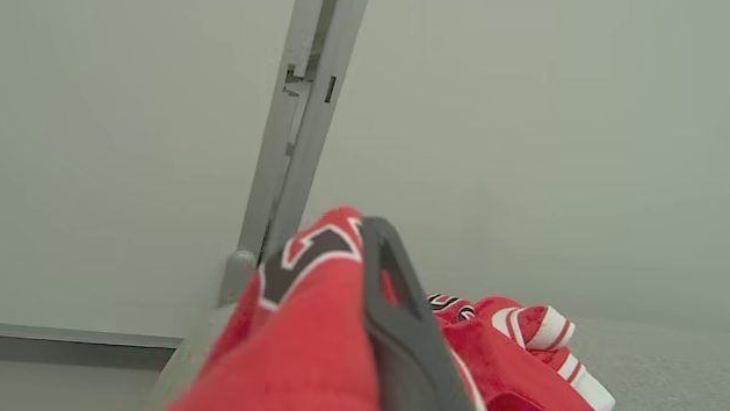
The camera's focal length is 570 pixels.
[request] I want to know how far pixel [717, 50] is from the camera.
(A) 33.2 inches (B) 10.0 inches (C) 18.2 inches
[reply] A
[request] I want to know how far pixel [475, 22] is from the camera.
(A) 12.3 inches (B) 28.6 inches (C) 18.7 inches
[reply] B
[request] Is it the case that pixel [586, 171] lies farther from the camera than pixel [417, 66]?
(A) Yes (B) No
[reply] A
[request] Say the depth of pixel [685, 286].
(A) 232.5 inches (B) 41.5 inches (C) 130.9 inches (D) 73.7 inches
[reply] B
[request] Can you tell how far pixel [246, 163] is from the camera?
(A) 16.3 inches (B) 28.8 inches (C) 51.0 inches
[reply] B
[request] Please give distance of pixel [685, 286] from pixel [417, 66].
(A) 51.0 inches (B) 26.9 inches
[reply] B
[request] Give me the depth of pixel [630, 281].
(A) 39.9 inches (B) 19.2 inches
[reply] A
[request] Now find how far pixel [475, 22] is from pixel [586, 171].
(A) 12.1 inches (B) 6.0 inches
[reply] A
